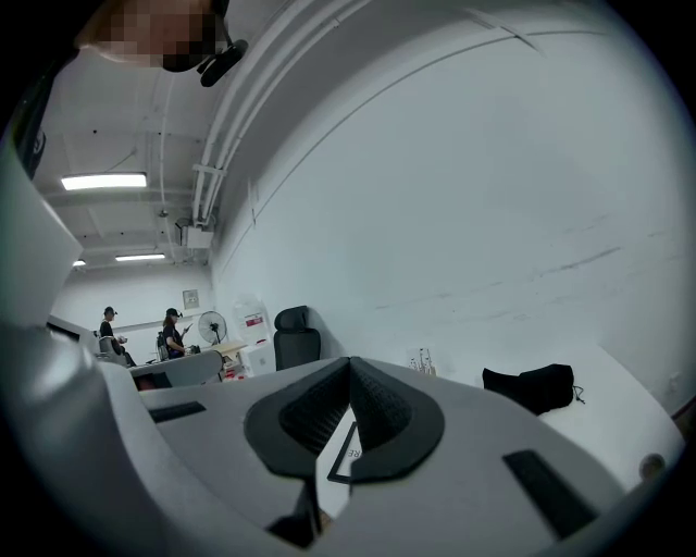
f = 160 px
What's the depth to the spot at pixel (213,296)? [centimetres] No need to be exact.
Approx. 411 centimetres

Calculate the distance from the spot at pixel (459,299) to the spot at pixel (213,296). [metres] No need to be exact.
Approx. 5.78 metres

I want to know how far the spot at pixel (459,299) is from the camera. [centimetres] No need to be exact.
Approx. 53 centimetres

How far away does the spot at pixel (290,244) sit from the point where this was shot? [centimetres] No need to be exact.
Approx. 117 centimetres

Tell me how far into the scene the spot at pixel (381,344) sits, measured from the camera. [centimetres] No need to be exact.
Approx. 75 centimetres

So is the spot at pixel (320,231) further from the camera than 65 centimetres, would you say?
Yes

